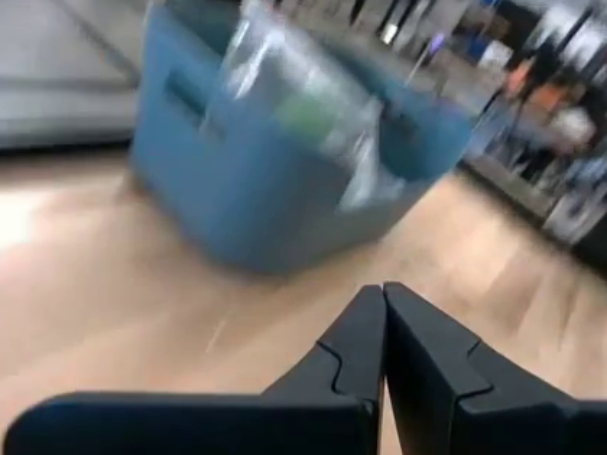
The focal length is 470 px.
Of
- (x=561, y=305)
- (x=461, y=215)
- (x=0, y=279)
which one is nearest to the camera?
(x=0, y=279)

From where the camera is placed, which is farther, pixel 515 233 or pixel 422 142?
pixel 515 233

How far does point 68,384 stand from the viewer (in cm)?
22.1

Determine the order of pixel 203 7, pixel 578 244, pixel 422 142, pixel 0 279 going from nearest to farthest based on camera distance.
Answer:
1. pixel 0 279
2. pixel 203 7
3. pixel 422 142
4. pixel 578 244

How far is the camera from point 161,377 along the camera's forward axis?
0.798 feet

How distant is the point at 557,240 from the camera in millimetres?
680

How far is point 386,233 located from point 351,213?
0.488 feet

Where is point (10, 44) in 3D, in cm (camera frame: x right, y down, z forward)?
(-122.7, -77.3, 202.7)

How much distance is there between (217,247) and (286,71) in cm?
16.3

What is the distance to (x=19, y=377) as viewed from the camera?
215 millimetres

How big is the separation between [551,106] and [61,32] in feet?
7.760

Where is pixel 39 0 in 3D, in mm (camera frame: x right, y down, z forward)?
(-1368, -1181, 2494)

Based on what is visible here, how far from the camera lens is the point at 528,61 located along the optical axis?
2.139m

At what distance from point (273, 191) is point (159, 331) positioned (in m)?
0.100

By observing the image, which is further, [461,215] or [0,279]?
[461,215]

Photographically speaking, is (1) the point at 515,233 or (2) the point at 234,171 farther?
(1) the point at 515,233

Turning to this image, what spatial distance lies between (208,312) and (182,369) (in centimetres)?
4.4

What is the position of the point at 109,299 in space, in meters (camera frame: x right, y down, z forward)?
(-0.107, 0.040, 0.267)

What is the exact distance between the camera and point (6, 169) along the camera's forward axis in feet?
1.017

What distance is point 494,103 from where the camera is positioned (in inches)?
83.19

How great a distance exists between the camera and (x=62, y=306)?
0.251 meters

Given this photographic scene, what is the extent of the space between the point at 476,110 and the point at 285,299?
2154 mm

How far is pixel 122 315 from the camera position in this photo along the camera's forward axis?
262 mm
